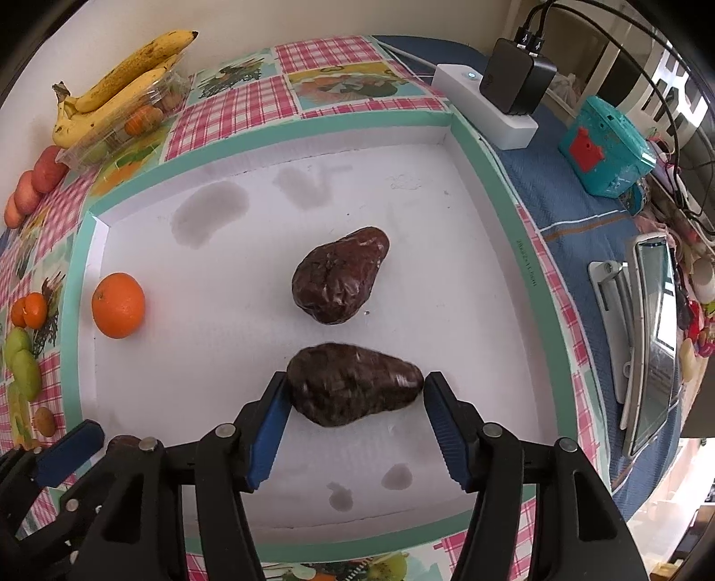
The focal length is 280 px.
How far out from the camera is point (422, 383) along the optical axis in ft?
0.382

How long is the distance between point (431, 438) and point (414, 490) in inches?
1.16

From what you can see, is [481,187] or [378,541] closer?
[378,541]

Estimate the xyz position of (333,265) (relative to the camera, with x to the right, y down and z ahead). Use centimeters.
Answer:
(-1.0, -1.7, 11.2)

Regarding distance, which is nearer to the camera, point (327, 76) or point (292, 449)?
point (292, 449)

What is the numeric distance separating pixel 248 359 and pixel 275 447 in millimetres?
57

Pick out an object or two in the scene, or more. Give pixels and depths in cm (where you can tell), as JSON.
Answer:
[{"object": "shallow mint-rimmed tray", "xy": [462, 313], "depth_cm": 13.9}, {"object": "round orange tangerine", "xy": [119, 305]}]

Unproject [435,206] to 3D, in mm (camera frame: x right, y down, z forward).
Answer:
(49, -63, 157)

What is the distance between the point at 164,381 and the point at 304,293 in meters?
0.102

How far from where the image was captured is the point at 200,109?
0.200 metres

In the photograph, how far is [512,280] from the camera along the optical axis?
0.456 ft

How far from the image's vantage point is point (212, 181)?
161 millimetres

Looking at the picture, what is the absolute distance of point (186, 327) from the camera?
13.5 cm

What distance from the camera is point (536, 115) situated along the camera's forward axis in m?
0.217

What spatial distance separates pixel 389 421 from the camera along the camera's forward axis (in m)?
0.124

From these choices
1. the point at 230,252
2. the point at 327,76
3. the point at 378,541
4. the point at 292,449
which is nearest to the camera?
the point at 378,541

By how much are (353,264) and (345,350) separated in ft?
0.120

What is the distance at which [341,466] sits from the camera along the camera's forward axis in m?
0.118
